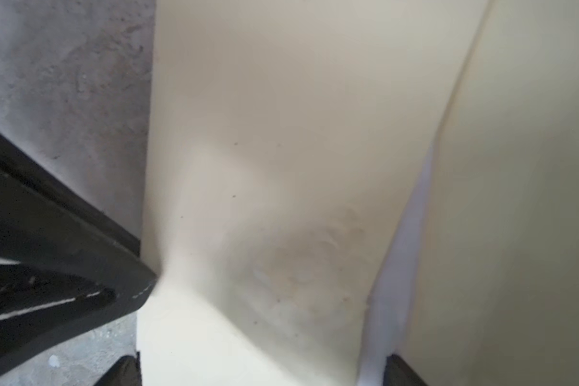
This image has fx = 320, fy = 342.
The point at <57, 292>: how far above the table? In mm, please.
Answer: 30 mm.
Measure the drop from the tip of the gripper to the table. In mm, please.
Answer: 18 mm.
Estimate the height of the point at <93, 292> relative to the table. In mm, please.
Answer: 23 mm.
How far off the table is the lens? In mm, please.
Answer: 92 mm.
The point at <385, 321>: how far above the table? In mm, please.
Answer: 0 mm.
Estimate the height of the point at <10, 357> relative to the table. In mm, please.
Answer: 48 mm.
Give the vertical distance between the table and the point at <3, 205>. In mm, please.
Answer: 54 mm.
